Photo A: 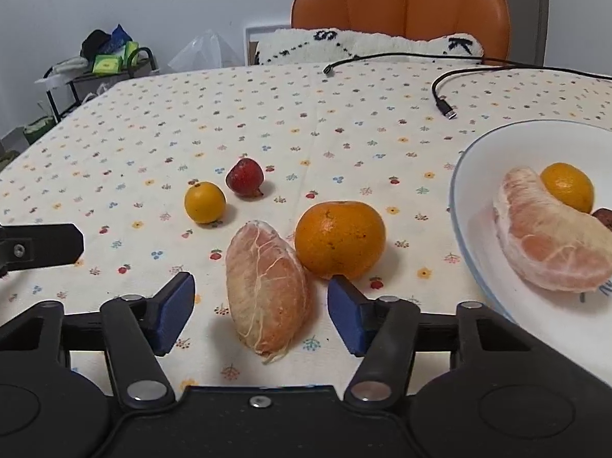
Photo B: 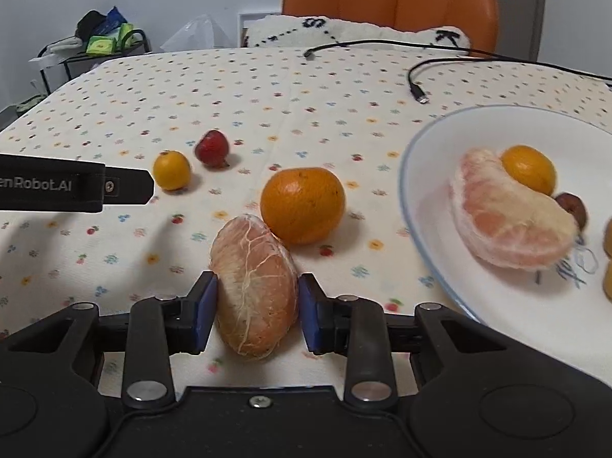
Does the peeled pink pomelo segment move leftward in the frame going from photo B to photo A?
yes

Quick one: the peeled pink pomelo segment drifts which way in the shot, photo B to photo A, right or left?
left

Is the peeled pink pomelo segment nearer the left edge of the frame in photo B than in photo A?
no

